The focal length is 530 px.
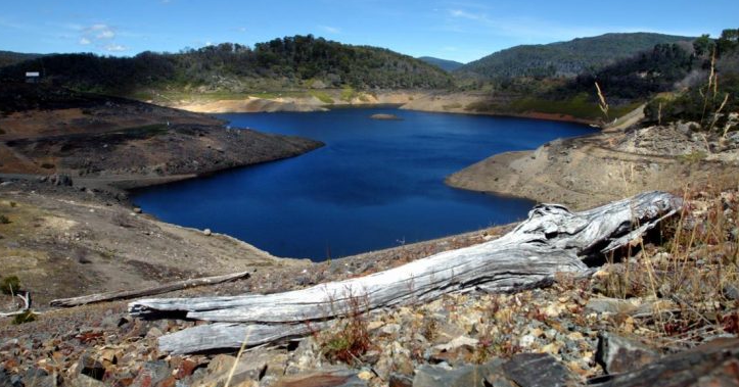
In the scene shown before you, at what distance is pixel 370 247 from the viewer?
26350 millimetres

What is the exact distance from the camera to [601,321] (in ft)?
12.1

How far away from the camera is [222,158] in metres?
53.5

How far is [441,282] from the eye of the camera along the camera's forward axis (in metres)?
5.15

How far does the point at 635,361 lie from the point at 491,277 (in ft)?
8.43

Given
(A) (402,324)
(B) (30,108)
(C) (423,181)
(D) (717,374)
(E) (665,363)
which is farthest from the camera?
(B) (30,108)

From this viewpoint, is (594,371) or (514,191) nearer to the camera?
(594,371)

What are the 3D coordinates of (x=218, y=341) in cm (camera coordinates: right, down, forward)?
(-127, 125, 444)

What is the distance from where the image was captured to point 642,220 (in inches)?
225

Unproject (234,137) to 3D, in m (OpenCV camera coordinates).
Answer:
(-15.13, -6.29, 59.69)

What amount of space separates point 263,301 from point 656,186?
444 cm

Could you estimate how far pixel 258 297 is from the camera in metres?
4.84

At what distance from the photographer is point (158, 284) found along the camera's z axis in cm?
1631

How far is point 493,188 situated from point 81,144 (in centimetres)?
3647

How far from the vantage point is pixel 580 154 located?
39.3 metres

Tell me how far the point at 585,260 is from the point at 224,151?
172 feet

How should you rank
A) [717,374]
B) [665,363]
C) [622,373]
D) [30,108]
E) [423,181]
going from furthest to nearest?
[30,108], [423,181], [622,373], [665,363], [717,374]

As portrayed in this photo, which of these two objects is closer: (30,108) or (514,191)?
(514,191)

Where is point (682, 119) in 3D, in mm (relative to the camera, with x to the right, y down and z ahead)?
(20526, -4822, 35052)

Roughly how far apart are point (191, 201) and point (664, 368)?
3900cm

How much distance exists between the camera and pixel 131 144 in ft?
164

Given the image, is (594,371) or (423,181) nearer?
(594,371)

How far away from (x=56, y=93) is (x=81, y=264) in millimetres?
59776
